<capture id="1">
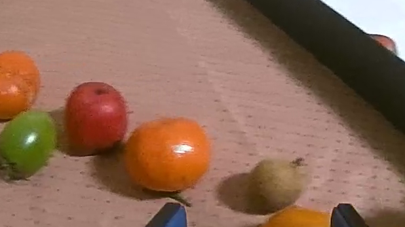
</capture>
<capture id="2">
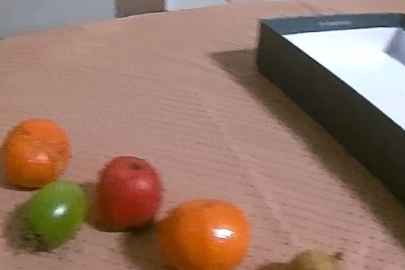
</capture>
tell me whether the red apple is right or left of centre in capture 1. Left
